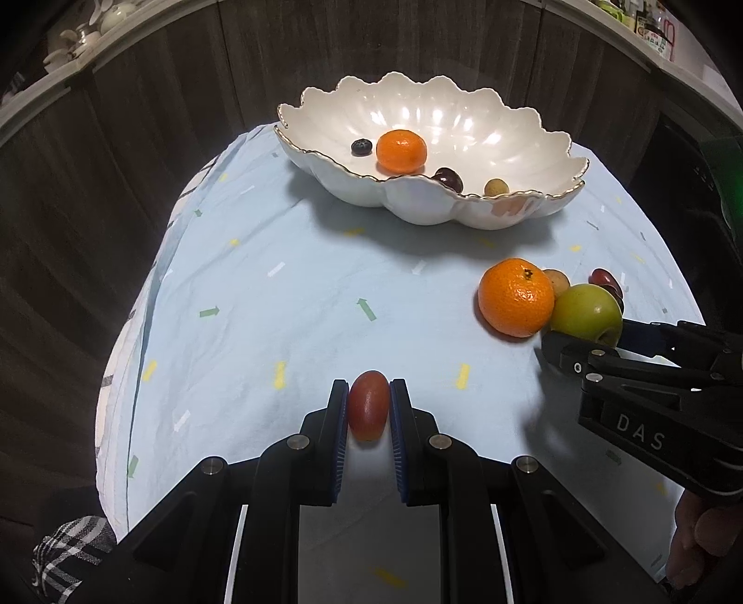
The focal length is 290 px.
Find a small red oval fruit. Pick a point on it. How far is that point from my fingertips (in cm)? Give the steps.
Where the fingertips would meet: at (367, 390), depth ≈ 13.1 cm
Small red oval fruit: at (367, 405), depth ≈ 10.9 cm
Ahead = object depth - fingertip depth = 10.9 - 13.1 = -2.2 cm
Right of the fingertips ≈ 0.0 cm
Down from the fingertips ≈ 0.1 cm
Distance = sqrt(ahead^2 + right^2 + down^2) = sqrt((-2.2)^2 + 0.0^2 + 0.1^2) = 2.2 cm
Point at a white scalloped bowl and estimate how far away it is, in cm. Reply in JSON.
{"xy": [470, 133], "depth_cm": 27.7}
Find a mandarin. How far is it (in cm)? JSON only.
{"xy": [514, 292], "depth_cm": 13.7}
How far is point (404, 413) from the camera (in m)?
0.09
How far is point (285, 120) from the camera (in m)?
0.20
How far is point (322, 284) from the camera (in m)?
0.18
